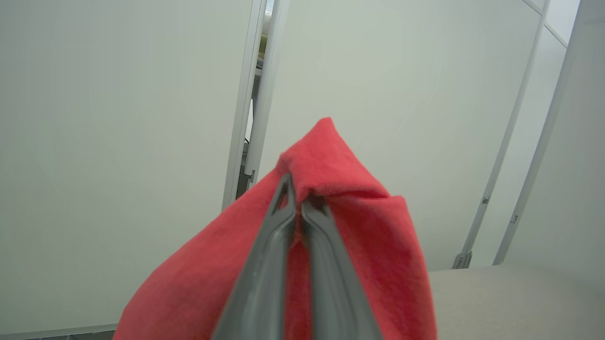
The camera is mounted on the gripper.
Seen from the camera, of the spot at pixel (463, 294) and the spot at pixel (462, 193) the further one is the spot at pixel (462, 193).
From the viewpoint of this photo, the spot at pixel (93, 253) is 0.50 meters away.
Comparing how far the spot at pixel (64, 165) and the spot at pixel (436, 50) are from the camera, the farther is the spot at pixel (436, 50).
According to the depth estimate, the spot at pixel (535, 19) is 0.87 meters from the camera.
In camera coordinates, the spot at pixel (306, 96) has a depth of 0.60 meters.
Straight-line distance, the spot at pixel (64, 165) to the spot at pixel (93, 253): 0.20 meters.
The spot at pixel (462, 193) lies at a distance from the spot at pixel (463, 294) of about 0.69 meters.
